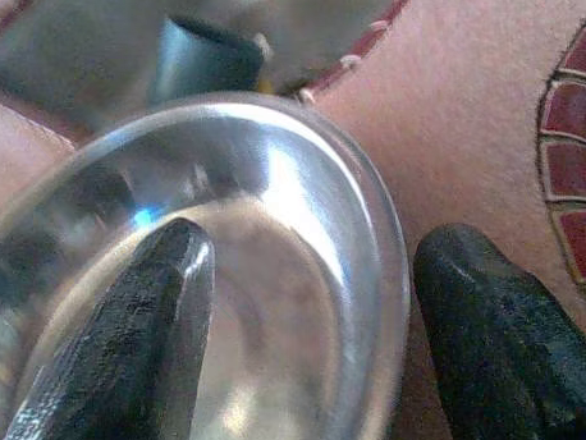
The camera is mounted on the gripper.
What is the distance between the camera and point (88, 376)?
(A) 2.1 cm
(B) 3.5 cm
(C) 1.2 cm
(D) 6.0 cm
(D) 6.0 cm
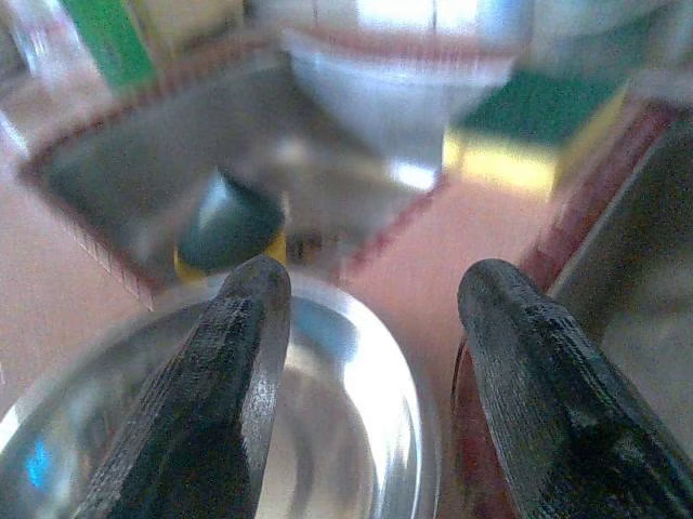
What is the distance between the camera and point (508, 121)?
(A) 5.9 cm
(B) 11.9 cm
(C) 48.7 cm
(D) 24.1 cm
(D) 24.1 cm
